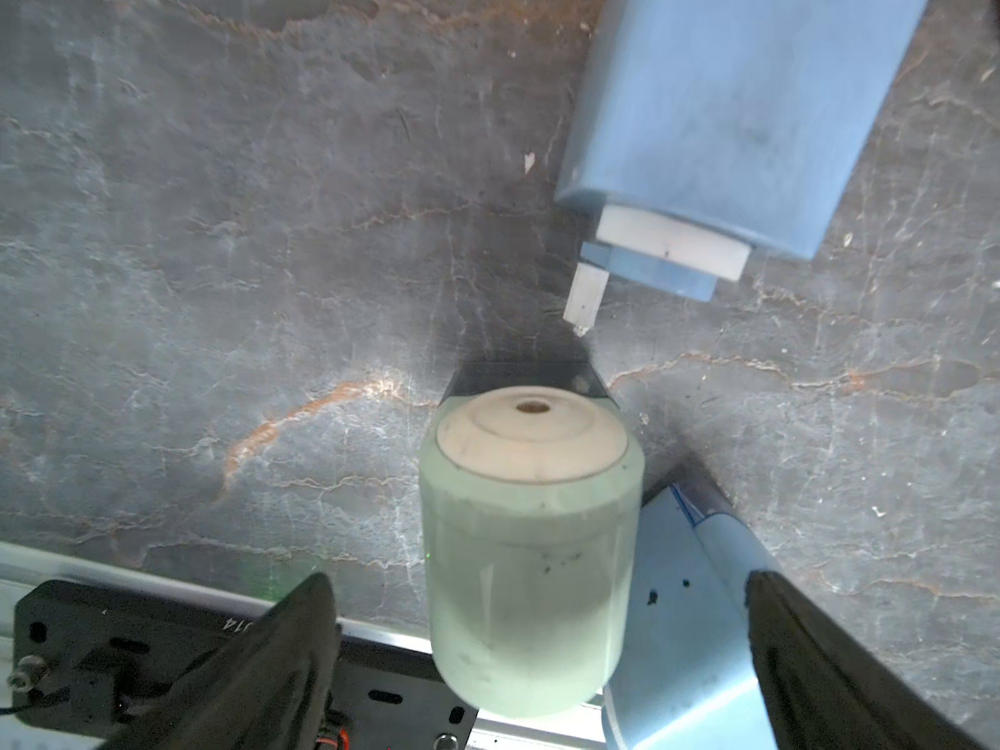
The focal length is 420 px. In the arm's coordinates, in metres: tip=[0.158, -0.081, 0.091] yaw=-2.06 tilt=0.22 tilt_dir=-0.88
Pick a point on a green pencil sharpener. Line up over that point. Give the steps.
Green pencil sharpener: pixel (528, 520)
Spot straight below the gripper: (536, 601)
Offset right in the picture ≈ -0.002 m
Offset up in the picture ≈ 0.024 m
Picture right, in the arm's axes = (cos(yaw), sin(yaw)) = (cos(-2.06), sin(-2.06)) = (-0.470, -0.883)
Picture up, in the arm's axes = (-sin(yaw), cos(yaw)) = (0.883, -0.470)
Move = offset right × picture right + offset up × picture up = -0.002 × (-0.470, -0.883) + 0.024 × (0.883, -0.470) = (0.022, -0.010) m
New position = tip + move = (0.158, -0.081) + (0.022, -0.010) = (0.180, -0.091) m
Length of the move = √(0.022² + (-0.010)²) = 0.024 m
Lined up before the move (within 0.02 m)? 0.024 ≥ 0.02, so no
